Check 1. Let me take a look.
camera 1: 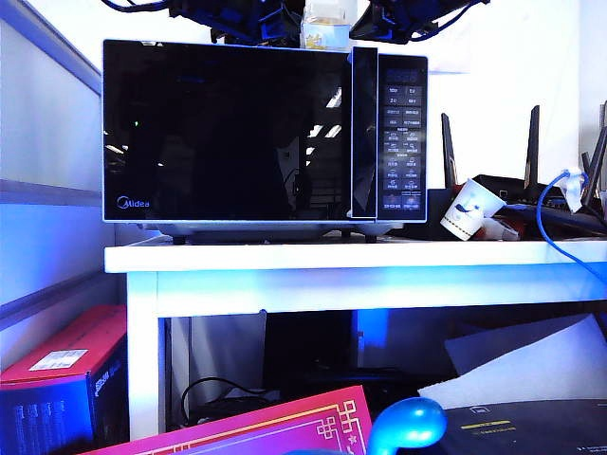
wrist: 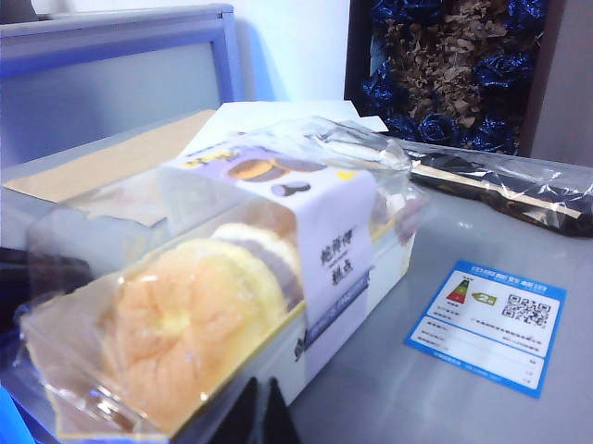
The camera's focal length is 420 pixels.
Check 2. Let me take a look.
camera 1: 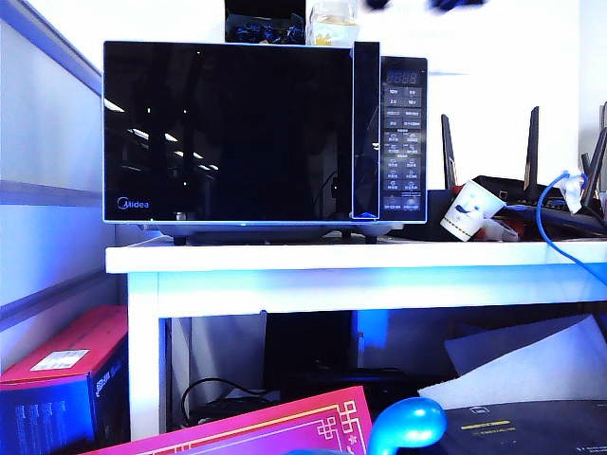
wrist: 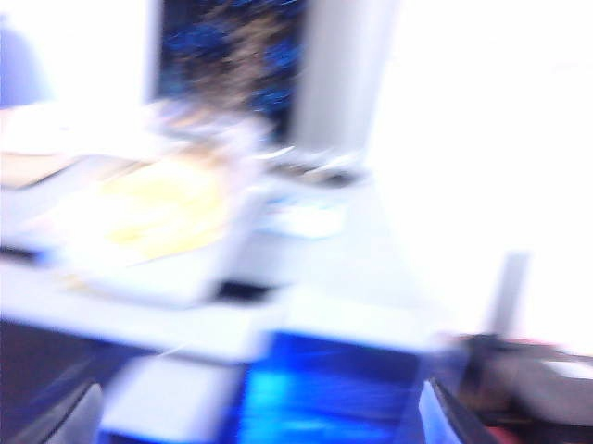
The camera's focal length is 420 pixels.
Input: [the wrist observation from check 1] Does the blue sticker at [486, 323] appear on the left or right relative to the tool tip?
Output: right
